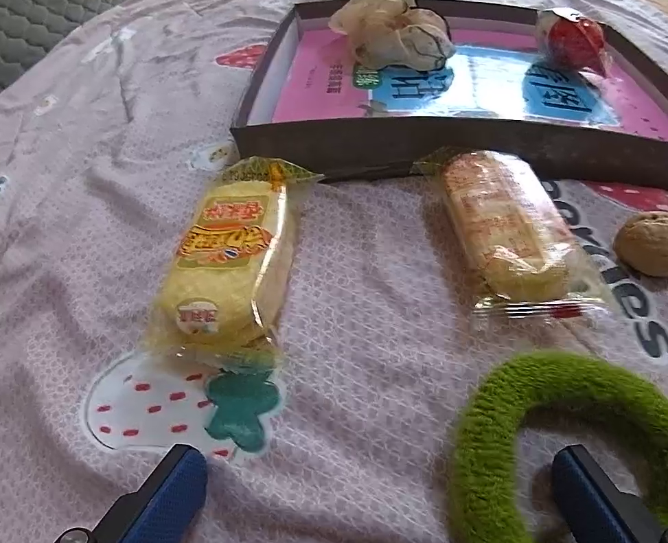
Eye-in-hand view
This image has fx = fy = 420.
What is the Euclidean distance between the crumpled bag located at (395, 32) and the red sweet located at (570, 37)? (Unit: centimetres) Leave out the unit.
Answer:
13.2
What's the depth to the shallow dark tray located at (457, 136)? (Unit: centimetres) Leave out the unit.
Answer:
18.8
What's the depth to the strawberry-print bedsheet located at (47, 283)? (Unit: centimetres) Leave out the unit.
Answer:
17.2
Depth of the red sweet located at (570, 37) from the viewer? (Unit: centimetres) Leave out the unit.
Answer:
24.7
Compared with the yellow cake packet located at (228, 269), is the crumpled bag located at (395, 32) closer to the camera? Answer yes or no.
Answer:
no
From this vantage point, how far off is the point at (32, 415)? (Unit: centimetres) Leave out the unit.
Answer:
12.8
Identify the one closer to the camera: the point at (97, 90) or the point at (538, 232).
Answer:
point at (538, 232)
